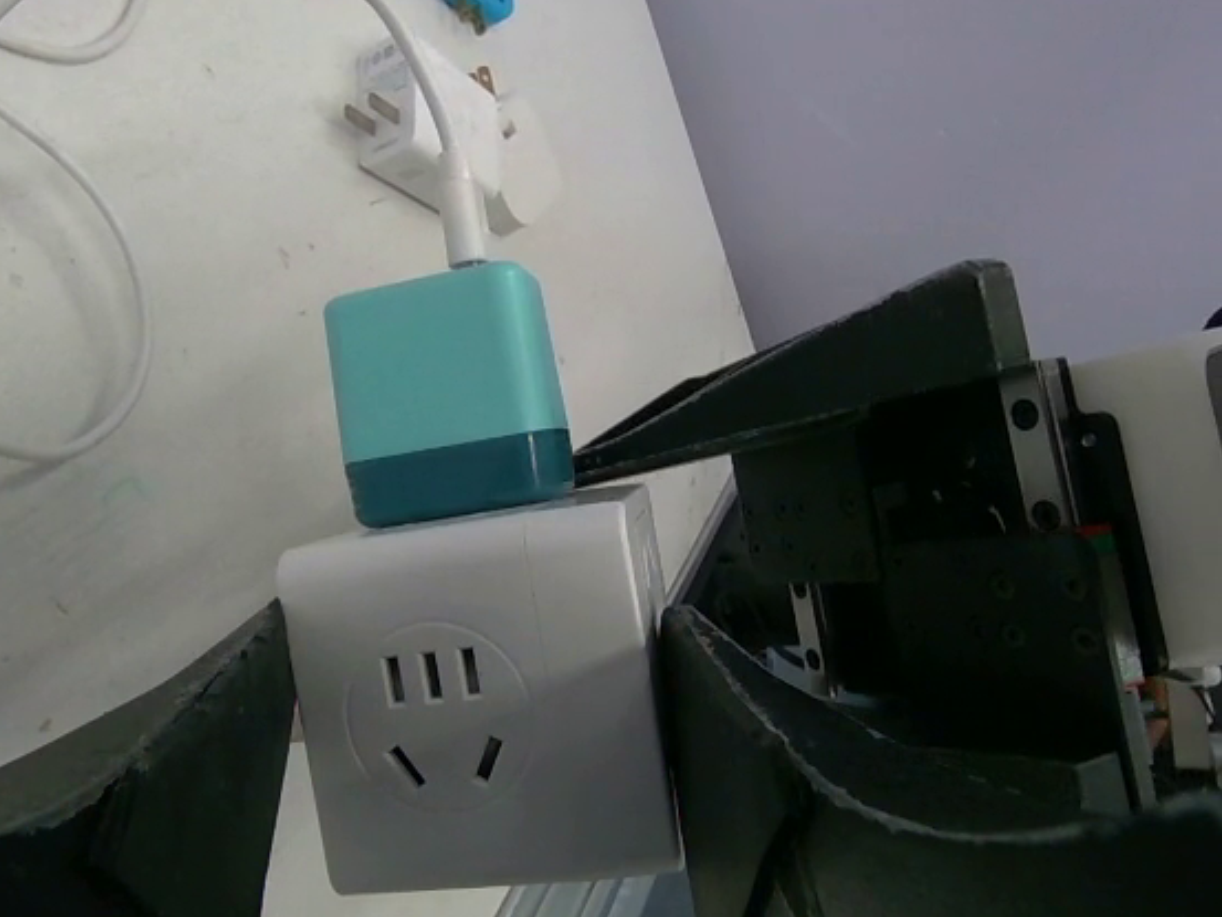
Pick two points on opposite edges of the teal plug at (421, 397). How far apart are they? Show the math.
True size ≈ 4.1 cm
Edges: (335, 412), (558, 375)
Size in pixels = √((558 - 335)² + (412 - 375)²) = 226 px
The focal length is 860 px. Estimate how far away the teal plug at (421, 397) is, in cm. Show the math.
Distance = focal length × true size / size in pixels = 860 × 4.1 / 226 = 15.6 cm
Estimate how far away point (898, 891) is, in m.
0.054
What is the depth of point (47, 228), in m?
0.235
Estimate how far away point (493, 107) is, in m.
0.379
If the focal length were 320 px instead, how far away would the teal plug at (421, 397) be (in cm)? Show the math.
Distance = focal length × true size / size in pixels = 320 × 4.1 / 226 = 5.8 cm
